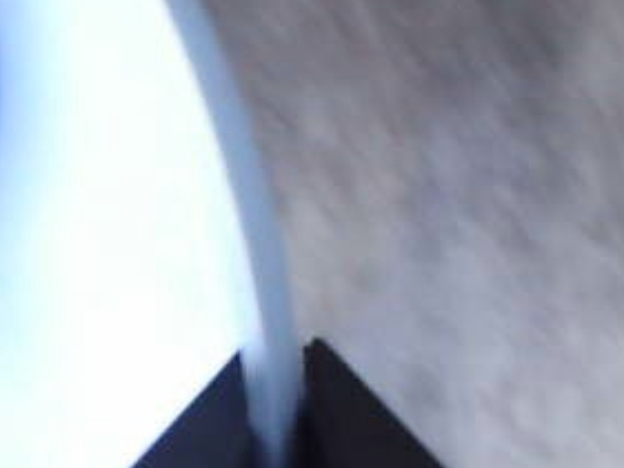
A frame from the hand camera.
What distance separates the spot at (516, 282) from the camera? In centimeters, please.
about 18.1cm

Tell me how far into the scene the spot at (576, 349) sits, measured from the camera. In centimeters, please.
about 17.6cm

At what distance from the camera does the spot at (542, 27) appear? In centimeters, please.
about 16.9cm

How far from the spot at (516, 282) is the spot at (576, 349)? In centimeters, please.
about 1.5cm

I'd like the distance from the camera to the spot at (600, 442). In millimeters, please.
about 177mm

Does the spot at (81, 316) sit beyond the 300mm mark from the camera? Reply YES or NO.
NO

